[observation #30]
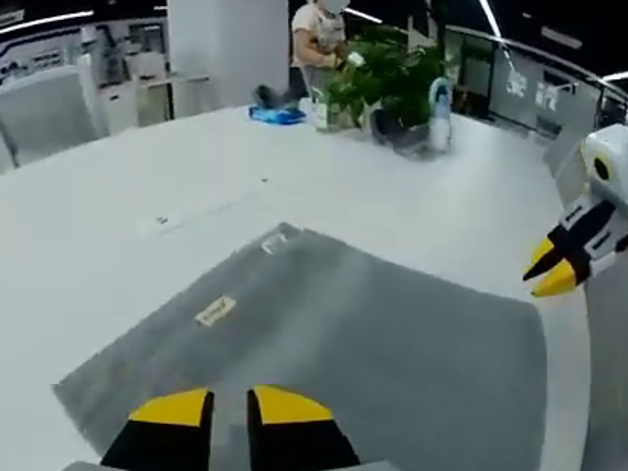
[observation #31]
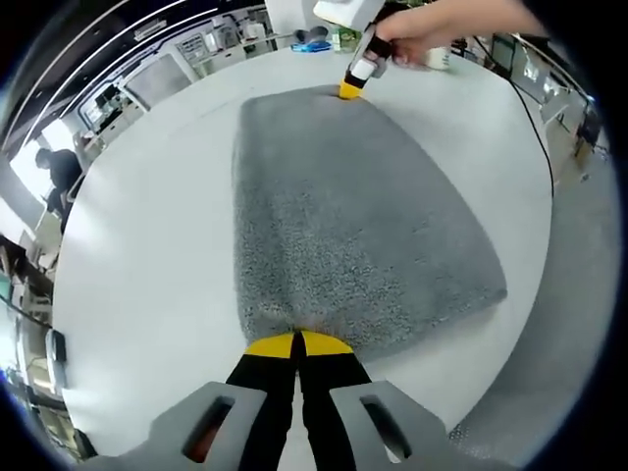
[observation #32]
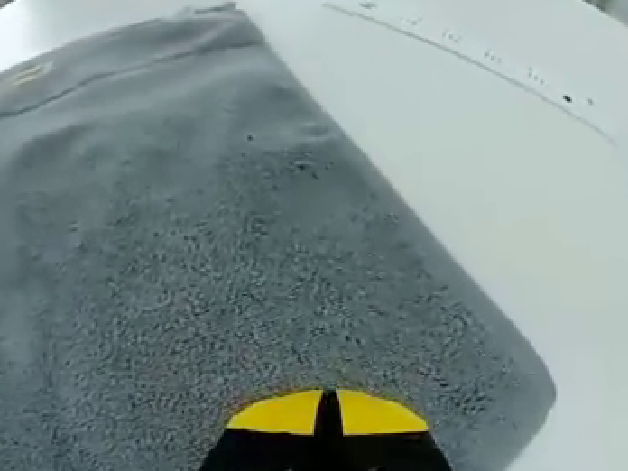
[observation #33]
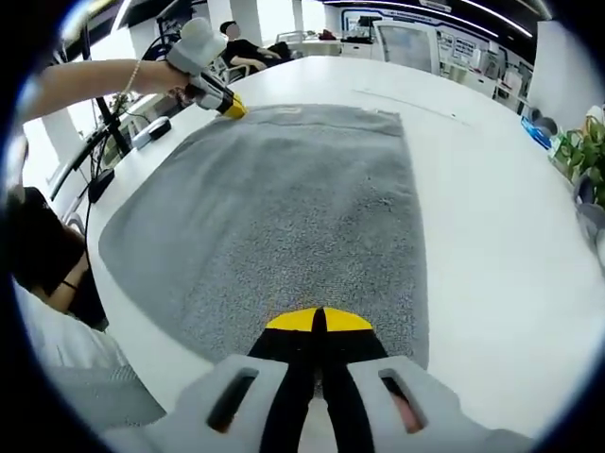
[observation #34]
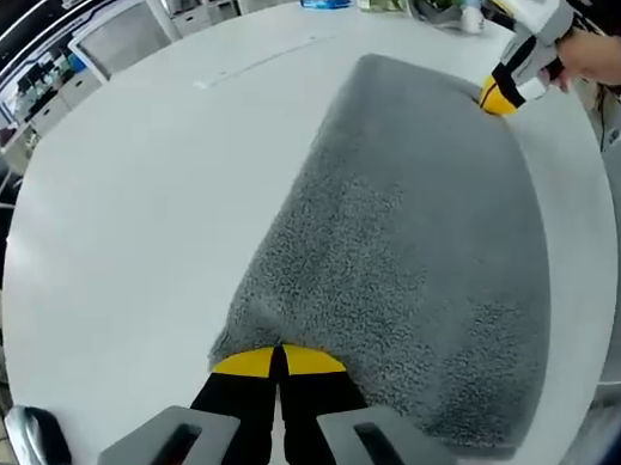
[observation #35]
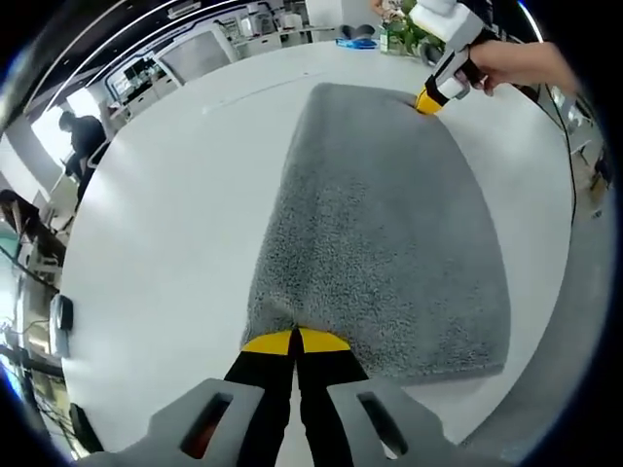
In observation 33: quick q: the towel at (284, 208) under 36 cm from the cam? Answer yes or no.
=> Yes
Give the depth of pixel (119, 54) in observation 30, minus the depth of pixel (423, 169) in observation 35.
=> 239 cm
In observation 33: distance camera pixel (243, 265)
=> About 14 cm
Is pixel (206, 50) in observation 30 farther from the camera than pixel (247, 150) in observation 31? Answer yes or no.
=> Yes
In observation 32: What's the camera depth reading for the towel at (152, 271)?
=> About 14 cm
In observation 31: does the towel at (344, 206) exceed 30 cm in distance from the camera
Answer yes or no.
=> No
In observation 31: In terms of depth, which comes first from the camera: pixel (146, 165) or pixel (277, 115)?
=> Pixel (277, 115)
